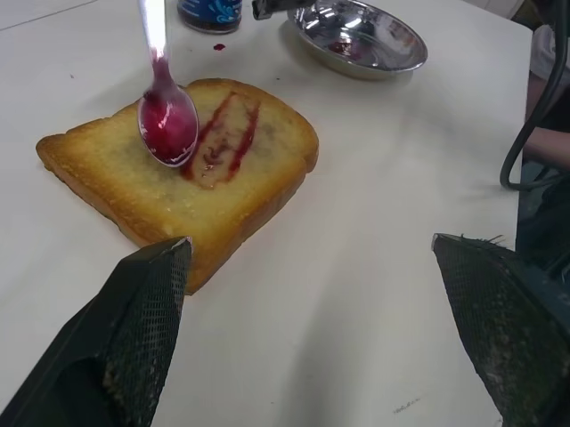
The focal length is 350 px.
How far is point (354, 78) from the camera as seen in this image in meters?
0.328

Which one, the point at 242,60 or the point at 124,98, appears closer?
the point at 124,98

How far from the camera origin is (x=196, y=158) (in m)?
0.191

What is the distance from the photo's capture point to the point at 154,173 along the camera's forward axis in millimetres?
178

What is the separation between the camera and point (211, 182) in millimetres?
182

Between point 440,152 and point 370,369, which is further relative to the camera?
point 440,152

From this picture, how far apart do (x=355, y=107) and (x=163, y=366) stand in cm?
26.9

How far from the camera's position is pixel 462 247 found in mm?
86

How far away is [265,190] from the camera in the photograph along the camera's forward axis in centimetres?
18.9

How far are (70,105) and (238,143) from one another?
0.380ft

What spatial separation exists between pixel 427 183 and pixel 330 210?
0.087m

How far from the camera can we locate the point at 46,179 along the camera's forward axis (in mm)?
186

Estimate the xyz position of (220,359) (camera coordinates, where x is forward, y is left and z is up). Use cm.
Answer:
(15.0, 2.7, -6.1)

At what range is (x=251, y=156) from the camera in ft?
0.663

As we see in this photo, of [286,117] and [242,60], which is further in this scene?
[242,60]

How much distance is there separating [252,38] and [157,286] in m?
0.318

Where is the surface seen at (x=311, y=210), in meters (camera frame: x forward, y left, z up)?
(0.214, -0.016, 0.004)

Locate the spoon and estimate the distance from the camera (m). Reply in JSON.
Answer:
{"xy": [166, 116], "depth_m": 0.167}
